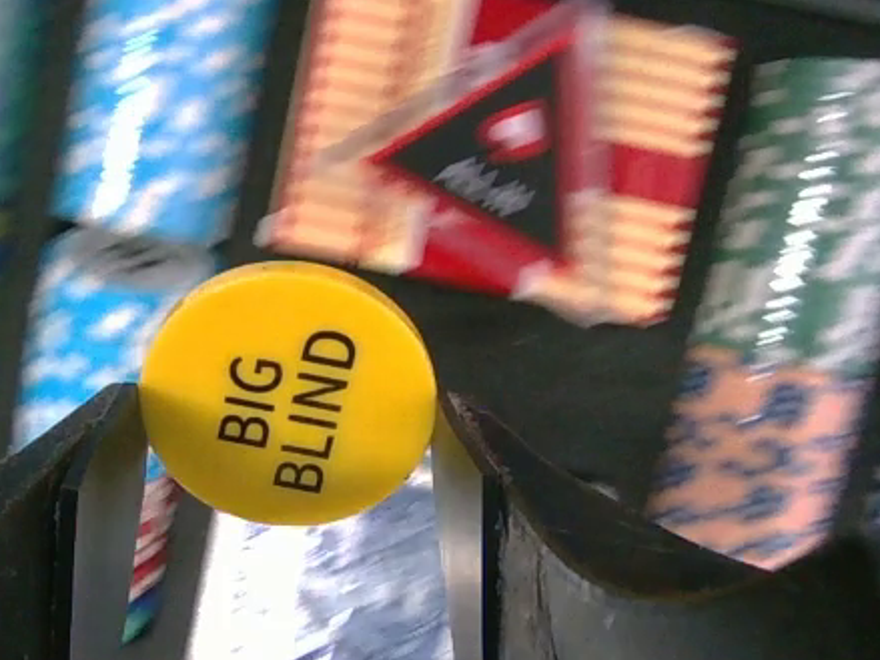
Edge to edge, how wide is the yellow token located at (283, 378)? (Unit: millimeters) 46 millimeters
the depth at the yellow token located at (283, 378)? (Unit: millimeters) 132 millimeters
